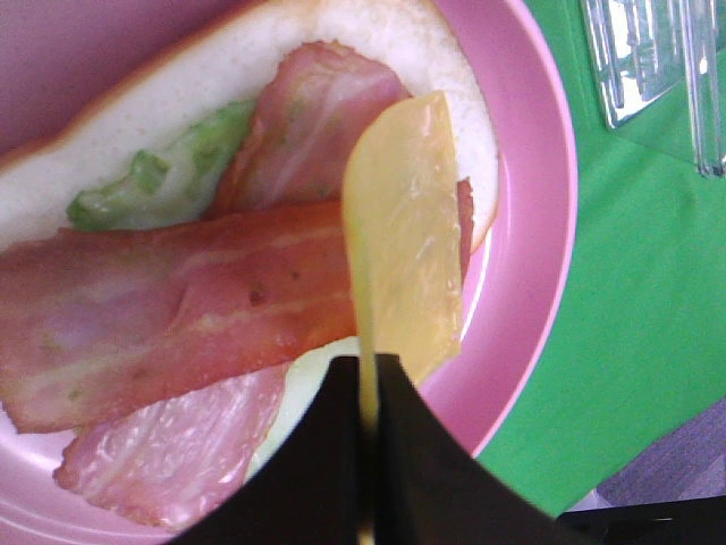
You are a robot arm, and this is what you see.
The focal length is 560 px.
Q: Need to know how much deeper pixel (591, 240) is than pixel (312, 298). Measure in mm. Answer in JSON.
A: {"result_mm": 97}
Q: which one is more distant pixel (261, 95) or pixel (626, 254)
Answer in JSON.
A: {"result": "pixel (626, 254)"}
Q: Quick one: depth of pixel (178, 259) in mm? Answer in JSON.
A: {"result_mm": 128}
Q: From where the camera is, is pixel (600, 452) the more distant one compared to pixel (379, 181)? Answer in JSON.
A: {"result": true}
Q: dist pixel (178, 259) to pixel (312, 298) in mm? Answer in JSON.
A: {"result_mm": 36}
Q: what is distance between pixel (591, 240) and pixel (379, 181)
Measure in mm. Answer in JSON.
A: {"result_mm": 145}
